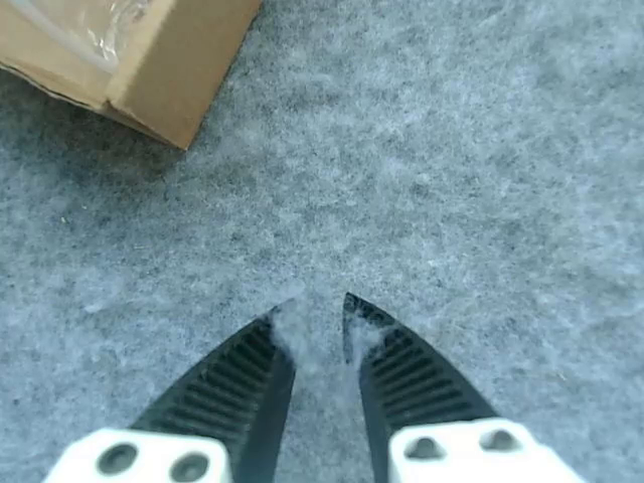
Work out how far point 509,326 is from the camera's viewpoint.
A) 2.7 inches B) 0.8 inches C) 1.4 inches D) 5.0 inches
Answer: D
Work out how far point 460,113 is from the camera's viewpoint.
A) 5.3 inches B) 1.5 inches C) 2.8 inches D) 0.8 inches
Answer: A
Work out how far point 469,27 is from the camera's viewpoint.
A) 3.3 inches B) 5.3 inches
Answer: B
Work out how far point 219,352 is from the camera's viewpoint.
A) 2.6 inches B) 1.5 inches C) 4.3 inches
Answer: C
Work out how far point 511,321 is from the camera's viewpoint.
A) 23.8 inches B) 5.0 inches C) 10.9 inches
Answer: B
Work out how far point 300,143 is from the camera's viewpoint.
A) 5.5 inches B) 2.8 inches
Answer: A
